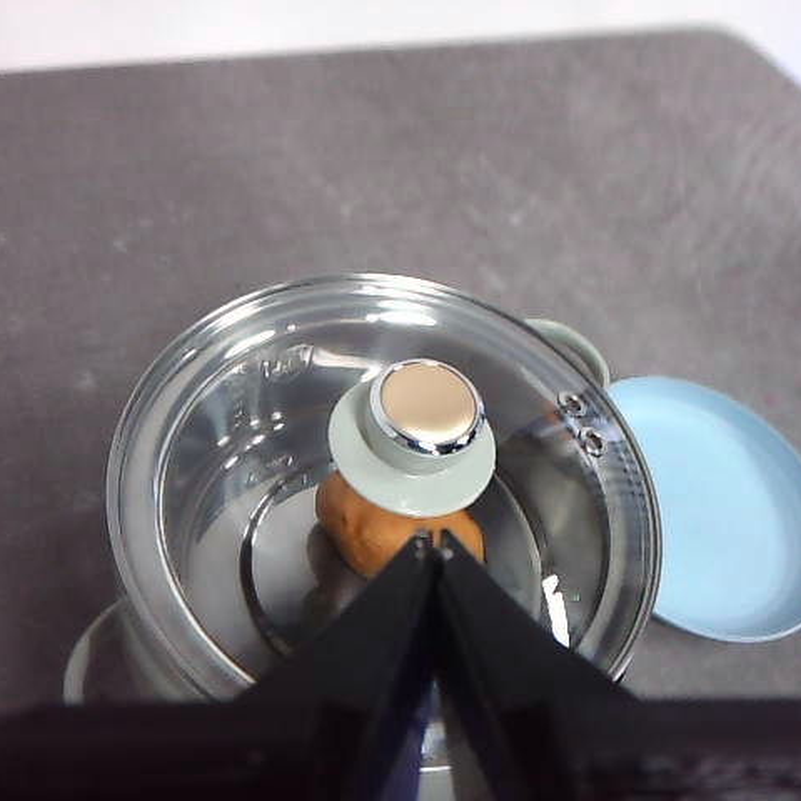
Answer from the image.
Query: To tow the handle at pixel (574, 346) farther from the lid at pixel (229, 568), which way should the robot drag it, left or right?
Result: right
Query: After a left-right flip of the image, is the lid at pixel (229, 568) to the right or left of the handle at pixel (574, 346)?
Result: right
